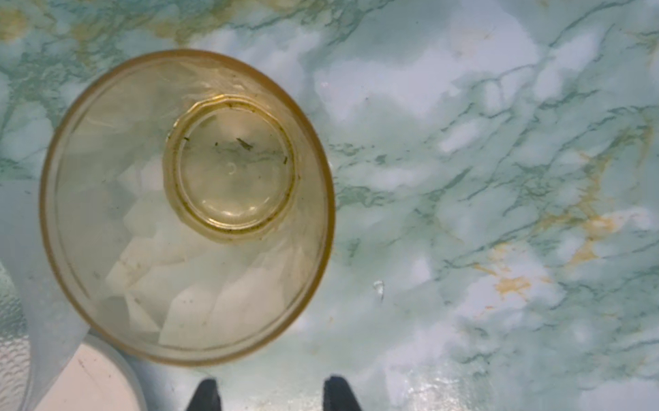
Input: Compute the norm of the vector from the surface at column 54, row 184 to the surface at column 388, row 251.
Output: Roughly 5.1 inches in a straight line.
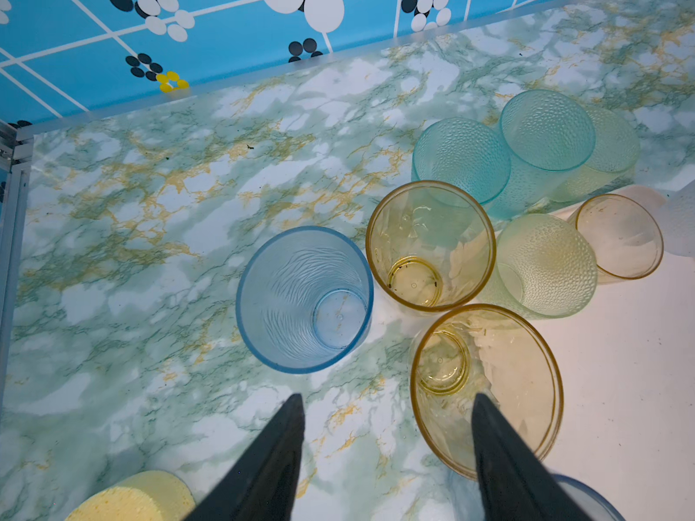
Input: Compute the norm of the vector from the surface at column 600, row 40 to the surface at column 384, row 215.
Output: Roughly 18.6 inches in a straight line.
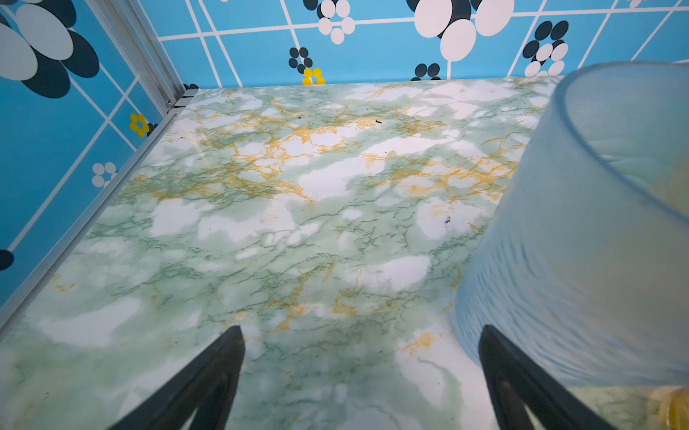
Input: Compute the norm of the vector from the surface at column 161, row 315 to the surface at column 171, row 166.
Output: Roughly 6.4 inches in a straight line.
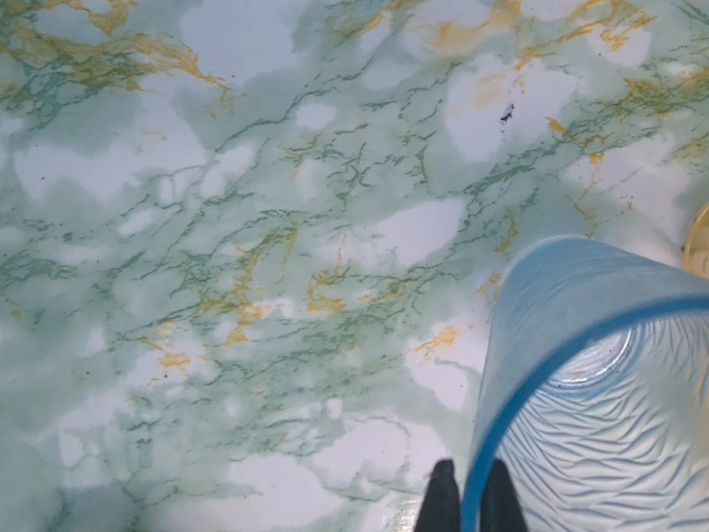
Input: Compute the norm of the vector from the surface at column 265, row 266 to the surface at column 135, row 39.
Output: Roughly 4.4 inches in a straight line.
